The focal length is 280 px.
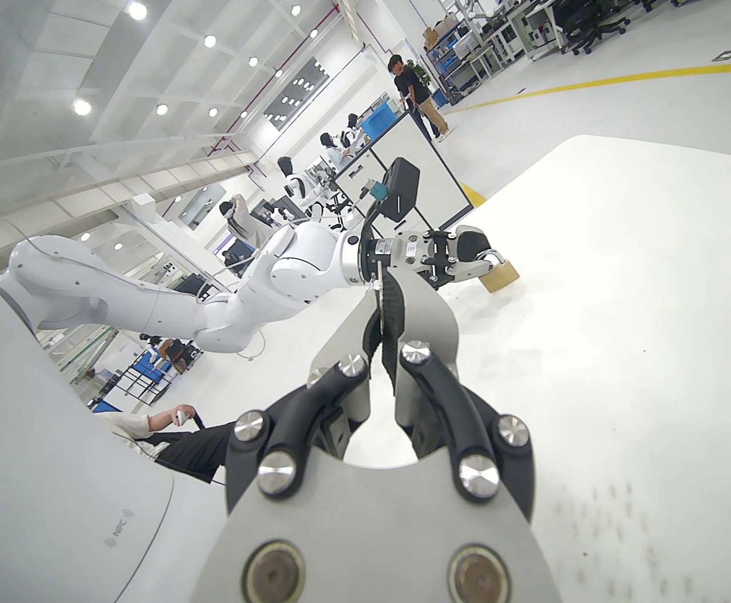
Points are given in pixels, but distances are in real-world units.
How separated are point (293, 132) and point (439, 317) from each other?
22.150ft

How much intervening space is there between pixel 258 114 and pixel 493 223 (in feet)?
22.52

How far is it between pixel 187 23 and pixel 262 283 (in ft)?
16.57

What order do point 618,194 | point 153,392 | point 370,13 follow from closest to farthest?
point 618,194, point 153,392, point 370,13

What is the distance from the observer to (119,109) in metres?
3.40

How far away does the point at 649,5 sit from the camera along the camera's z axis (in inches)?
101.41

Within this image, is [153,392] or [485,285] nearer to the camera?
[485,285]

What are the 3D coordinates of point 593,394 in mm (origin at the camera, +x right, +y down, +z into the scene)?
(174, 92, 217)

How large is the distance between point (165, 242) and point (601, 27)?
6524 millimetres

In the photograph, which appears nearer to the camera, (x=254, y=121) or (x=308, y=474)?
(x=308, y=474)

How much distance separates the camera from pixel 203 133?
17.336ft

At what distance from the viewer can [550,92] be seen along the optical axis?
9.817 feet

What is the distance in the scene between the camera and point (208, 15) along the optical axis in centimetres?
336.3

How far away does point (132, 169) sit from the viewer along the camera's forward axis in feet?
14.18

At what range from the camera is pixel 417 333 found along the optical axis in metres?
0.10

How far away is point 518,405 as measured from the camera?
0.828 feet

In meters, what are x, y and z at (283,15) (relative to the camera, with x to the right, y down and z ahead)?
(-1.679, -4.616, 4.395)

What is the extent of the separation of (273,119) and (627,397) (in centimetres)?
706.7

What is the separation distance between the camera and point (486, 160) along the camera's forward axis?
9.431 feet

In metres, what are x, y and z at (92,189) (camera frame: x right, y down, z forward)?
(-4.427, -1.432, 3.737)

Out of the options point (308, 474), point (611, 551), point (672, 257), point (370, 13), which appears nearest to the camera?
point (308, 474)

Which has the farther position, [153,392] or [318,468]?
[153,392]

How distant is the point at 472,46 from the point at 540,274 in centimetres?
652.1
